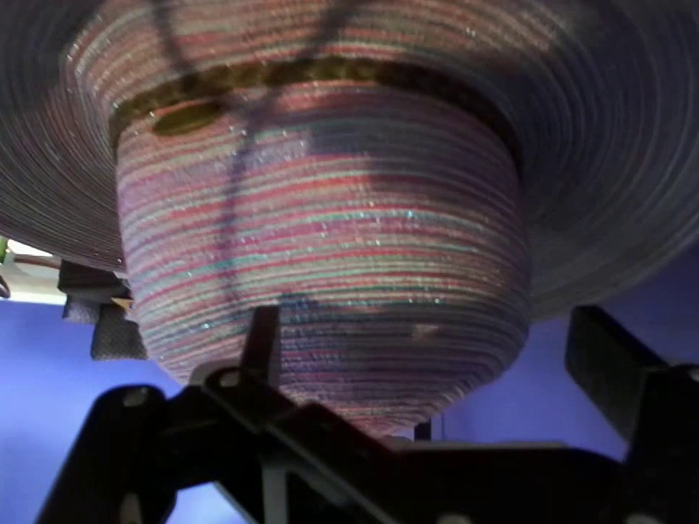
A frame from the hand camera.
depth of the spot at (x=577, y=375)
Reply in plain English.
I'd say 15.7 cm.

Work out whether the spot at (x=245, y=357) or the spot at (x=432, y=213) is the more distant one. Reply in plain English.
The more distant is the spot at (x=432, y=213).

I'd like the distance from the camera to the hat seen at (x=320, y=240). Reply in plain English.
16.9 cm, roughly.

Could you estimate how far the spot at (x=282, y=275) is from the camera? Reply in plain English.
That's 17.0 cm.

